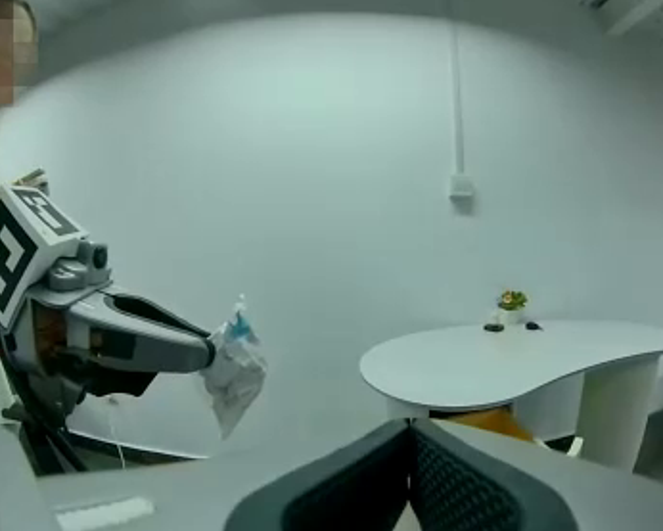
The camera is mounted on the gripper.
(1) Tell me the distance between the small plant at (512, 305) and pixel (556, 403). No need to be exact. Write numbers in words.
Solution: sixty-two centimetres
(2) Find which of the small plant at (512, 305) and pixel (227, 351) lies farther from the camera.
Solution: the small plant at (512, 305)
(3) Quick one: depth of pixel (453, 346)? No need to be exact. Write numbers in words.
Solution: eighty-six centimetres
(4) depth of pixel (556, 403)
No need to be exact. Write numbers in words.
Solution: one hundred three centimetres
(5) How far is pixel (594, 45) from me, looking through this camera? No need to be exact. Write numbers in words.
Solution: ninety-four centimetres
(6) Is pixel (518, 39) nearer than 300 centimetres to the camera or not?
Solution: yes
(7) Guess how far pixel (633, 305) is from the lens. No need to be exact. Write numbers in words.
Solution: ninety-five centimetres
